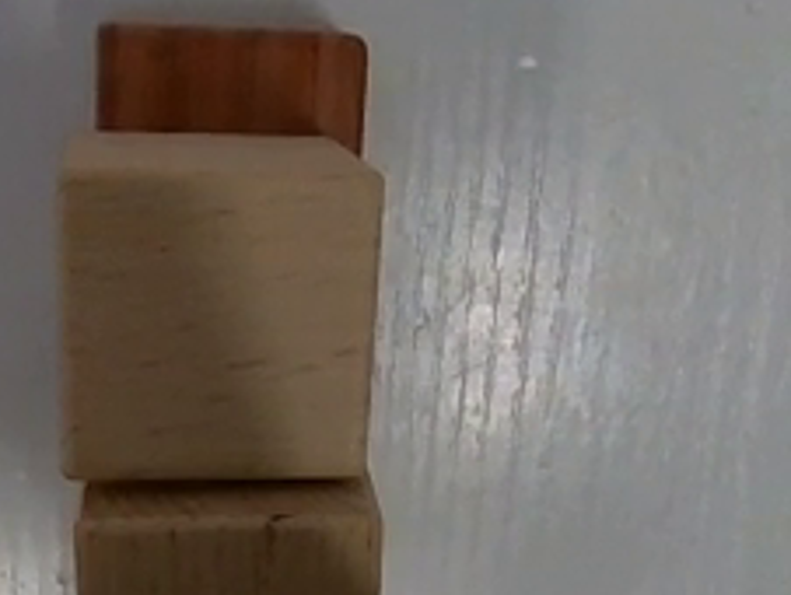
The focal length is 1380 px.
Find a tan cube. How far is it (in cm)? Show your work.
Location: (218, 257)
Endpoints: (64, 308), (376, 308)
Size in the image = 376 − 64 = 312 px
Actual size ≈ 2.8 cm
Depth = focal length × actual size ÷ size in the image = 1380 × 2.8 ÷ 312 = 12.4 cm
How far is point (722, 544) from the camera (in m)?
0.19
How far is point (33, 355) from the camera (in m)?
0.17
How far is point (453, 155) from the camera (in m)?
0.17
